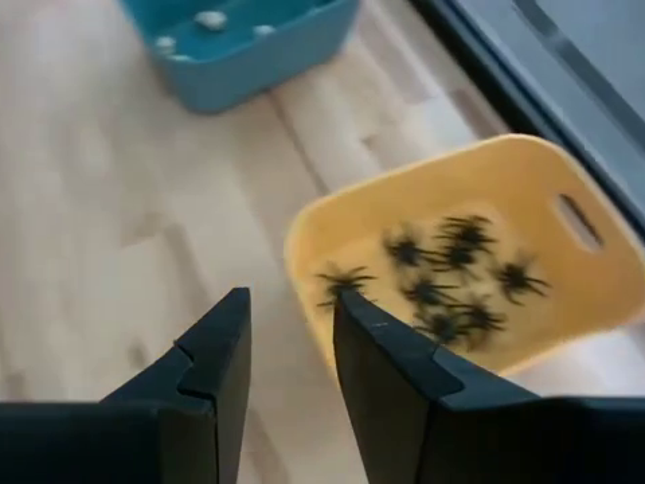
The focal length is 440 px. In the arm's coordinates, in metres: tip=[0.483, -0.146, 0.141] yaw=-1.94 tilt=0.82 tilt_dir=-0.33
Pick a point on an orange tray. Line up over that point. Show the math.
Orange tray: pixel (598, 291)
Spot straight below the gripper: (289, 388)
Offset right in the image ≈ 0.152 m
Offset up in the image ≈ 0.039 m
Image right, in the arm's axes = (cos(yaw), sin(yaw)) = (cos(-1.94), sin(-1.94)) = (-0.361, -0.933)
Image up, in the arm's axes = (-sin(yaw), cos(yaw)) = (0.933, -0.361)
Move = offset right · image right + offset up · image up = 0.152 · (-0.361, -0.933) + 0.039 · (0.933, -0.361) = (-0.018, -0.156) m
Target = tip + move = (0.483, -0.146) + (-0.018, -0.156) = (0.465, -0.302) m
Length of the move = √((-0.018)² + (-0.156)²) = 0.157 m
Lined up already (within 0.02 m)? 0.157 ≥ 0.02, so no
